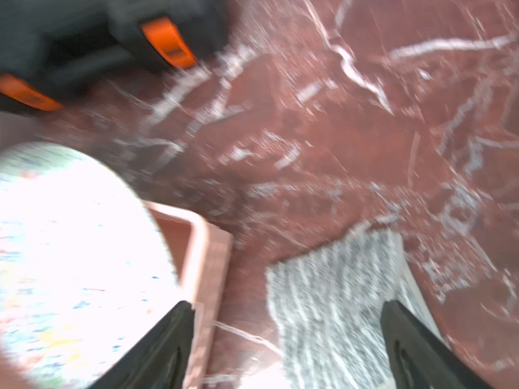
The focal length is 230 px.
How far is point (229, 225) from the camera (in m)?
0.264
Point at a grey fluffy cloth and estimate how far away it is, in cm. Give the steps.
Position in the image: (330, 290)
Edges: (281, 345), (419, 291)
Apparent size = √((419 - 281)² + (345 - 291)²) = 148 px
Physical size ≈ 13.2 cm
Distance = focal length × physical size / apparent size = 230 × 13.2 / 148 = 20.5 cm
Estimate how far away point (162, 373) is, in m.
0.076
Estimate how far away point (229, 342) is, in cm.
22.9
